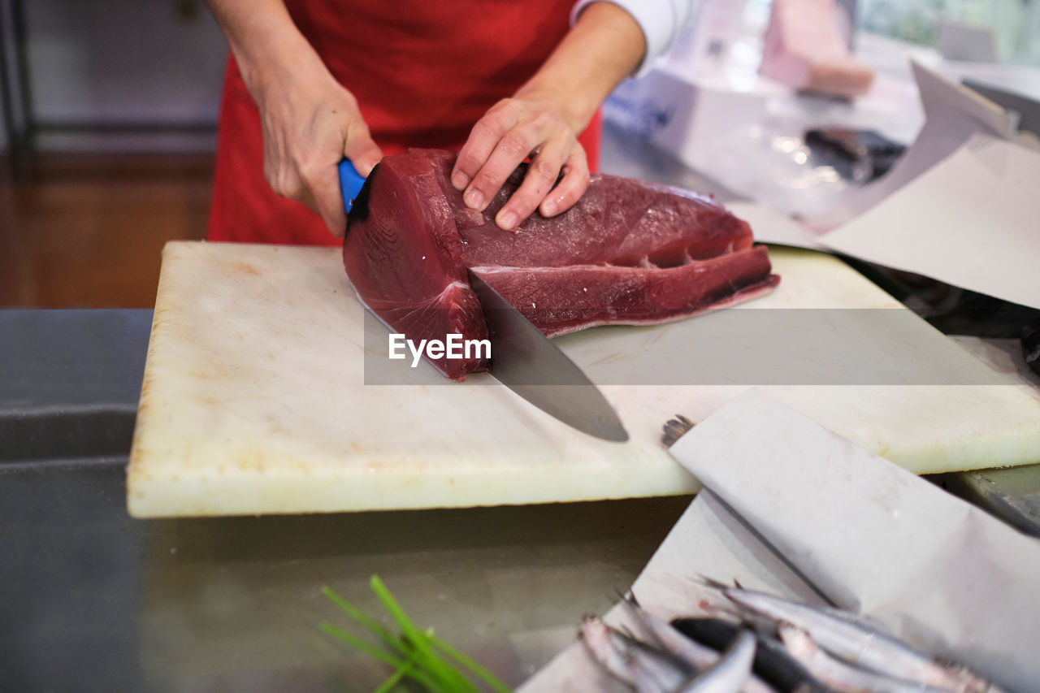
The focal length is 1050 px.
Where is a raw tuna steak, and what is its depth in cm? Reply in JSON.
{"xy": [543, 256], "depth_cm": 74.8}
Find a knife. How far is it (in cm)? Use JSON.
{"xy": [526, 355], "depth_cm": 65.5}
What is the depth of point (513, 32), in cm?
90.9
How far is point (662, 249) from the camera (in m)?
0.812
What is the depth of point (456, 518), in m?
0.629
